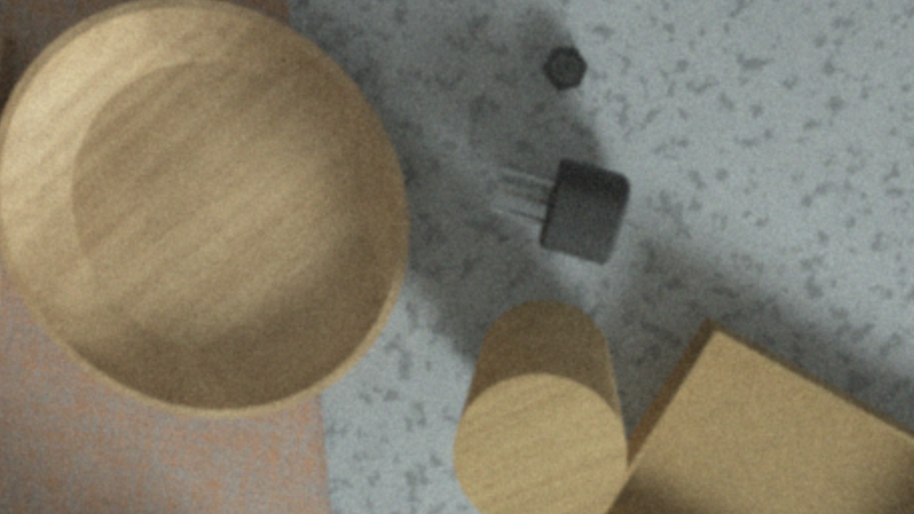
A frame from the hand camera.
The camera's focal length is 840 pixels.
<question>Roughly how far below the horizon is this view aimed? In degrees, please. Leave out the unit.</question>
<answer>77</answer>
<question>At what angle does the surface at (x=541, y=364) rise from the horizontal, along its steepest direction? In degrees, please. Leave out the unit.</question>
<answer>90</answer>
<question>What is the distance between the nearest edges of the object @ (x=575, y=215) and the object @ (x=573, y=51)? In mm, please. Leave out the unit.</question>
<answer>21</answer>
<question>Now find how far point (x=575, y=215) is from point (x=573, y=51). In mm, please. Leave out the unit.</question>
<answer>55</answer>
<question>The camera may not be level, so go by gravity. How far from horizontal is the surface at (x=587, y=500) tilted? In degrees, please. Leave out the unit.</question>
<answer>0</answer>
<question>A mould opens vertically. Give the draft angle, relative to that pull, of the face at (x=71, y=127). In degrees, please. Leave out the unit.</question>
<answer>56</answer>
